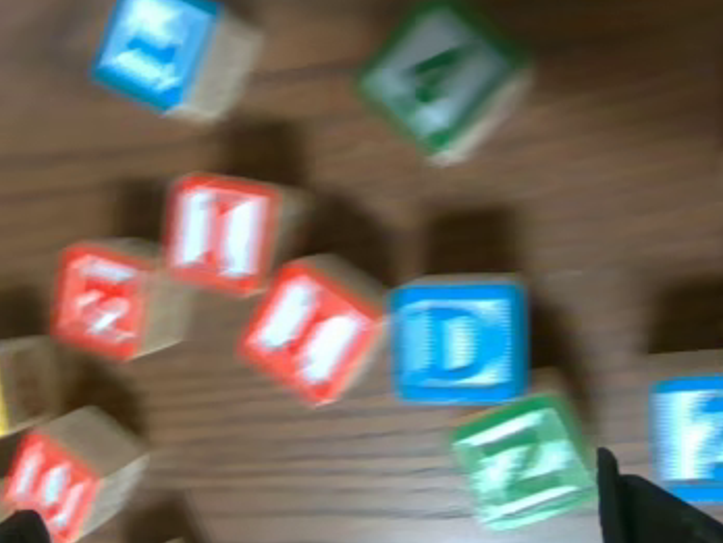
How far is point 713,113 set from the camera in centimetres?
18.3

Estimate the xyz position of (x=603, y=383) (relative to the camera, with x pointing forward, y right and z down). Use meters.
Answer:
(0.194, 0.068, 0.032)

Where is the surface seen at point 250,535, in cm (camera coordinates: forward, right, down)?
(22.6, -3.9, 9.1)

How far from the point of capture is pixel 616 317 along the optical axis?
0.192 metres

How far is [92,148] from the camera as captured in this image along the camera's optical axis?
0.231 meters

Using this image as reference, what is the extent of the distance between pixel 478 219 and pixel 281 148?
6.5 cm

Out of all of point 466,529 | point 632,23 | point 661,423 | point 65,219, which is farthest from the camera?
point 65,219

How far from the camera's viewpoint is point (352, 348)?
18.0 centimetres

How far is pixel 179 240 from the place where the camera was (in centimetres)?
19.2

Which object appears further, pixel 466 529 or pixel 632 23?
pixel 466 529

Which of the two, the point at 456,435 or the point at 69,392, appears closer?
the point at 456,435

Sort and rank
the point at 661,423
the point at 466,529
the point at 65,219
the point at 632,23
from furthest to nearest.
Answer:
the point at 65,219, the point at 466,529, the point at 632,23, the point at 661,423

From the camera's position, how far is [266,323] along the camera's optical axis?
7.31 inches

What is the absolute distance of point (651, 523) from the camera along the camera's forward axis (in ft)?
0.287

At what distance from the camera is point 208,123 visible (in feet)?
0.717

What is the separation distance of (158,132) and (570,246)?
0.135 meters

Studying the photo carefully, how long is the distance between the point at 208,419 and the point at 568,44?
16.0 cm

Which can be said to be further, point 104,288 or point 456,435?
point 104,288

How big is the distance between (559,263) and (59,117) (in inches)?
6.89

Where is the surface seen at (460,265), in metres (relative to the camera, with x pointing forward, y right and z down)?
(0.202, 0.028, -0.002)

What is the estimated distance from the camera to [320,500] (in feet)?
0.715

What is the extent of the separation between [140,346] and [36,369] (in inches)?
2.36

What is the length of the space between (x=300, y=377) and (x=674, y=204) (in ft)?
0.361
